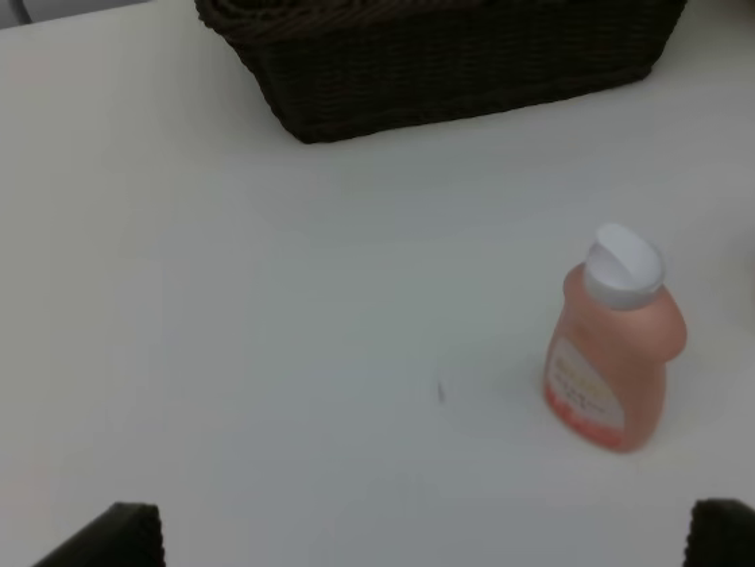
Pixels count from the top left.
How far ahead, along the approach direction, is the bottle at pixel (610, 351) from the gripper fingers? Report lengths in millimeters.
About 184 millimeters.
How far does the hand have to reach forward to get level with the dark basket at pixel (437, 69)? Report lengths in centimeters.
The dark basket at pixel (437, 69): 37.8 centimeters.
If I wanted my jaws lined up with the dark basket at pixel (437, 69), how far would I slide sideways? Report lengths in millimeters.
Looks like 18 millimeters right.
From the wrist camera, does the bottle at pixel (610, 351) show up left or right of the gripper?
Hmm, right.
